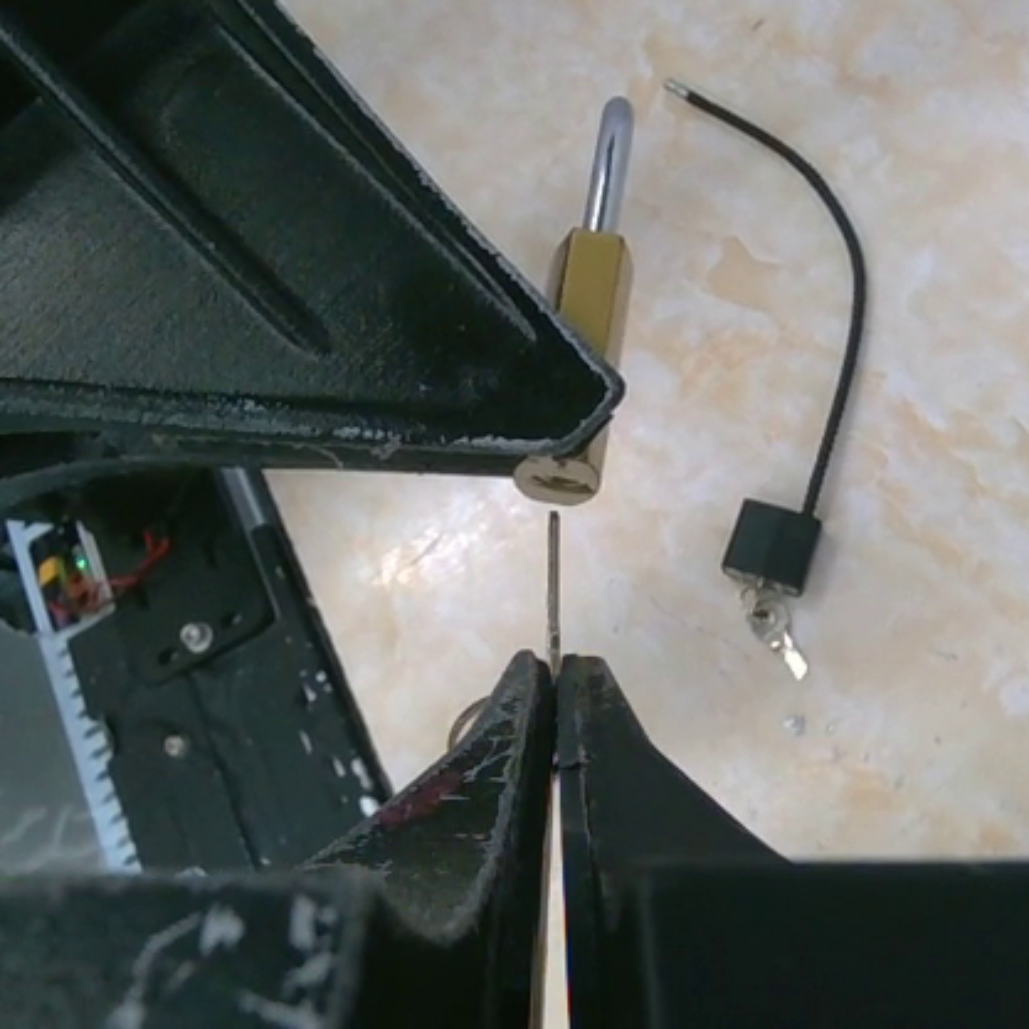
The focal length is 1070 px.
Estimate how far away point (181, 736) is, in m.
0.48
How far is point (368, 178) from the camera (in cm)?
12.8
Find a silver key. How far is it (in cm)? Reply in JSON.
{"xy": [763, 608], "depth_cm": 44.0}
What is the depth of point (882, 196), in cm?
47.7
